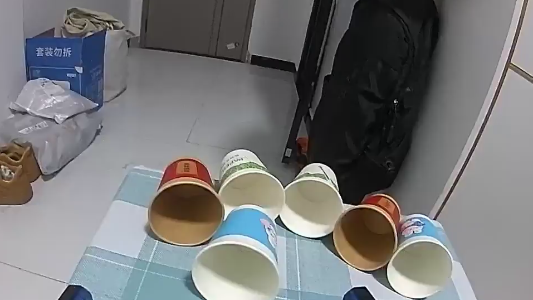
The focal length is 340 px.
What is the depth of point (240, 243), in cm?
25.6
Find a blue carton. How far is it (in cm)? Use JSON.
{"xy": [67, 62], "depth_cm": 121.6}
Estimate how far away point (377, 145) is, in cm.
59.6
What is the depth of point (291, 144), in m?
1.306
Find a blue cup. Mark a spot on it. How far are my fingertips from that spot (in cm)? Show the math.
Where the fingertips would meet: at (214, 291), depth ≈ 13.1 cm
Blue cup: at (238, 260), depth ≈ 27.5 cm
Forward = object depth - fingertip depth = 27.5 - 13.1 = 14.4 cm
Right of the fingertips ≈ 1.8 cm
Down from the fingertips ≈ 1.2 cm
Total distance = sqrt(forward^2 + right^2 + down^2) = sqrt(14.4^2 + 1.8^2 + 1.2^2) = 14.6 cm
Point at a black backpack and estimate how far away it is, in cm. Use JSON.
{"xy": [379, 90], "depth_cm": 53.8}
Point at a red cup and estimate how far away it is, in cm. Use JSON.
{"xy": [186, 202], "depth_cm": 36.9}
